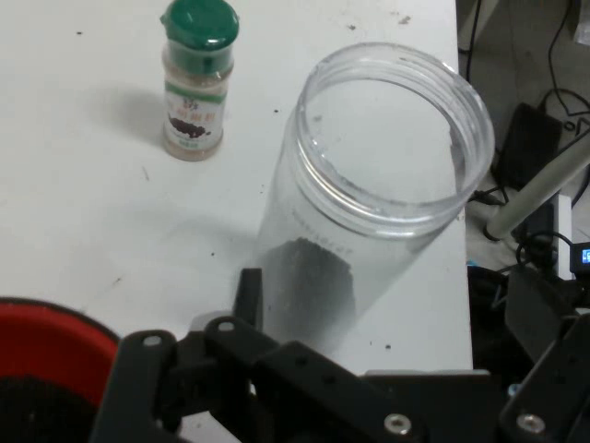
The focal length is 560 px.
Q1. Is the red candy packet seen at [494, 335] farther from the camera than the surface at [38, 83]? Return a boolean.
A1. no red candy packet in this image

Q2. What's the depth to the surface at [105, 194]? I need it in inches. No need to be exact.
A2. 13 inches

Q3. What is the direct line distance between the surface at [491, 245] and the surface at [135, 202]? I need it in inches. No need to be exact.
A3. 33 inches

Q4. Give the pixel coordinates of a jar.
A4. [369, 231]

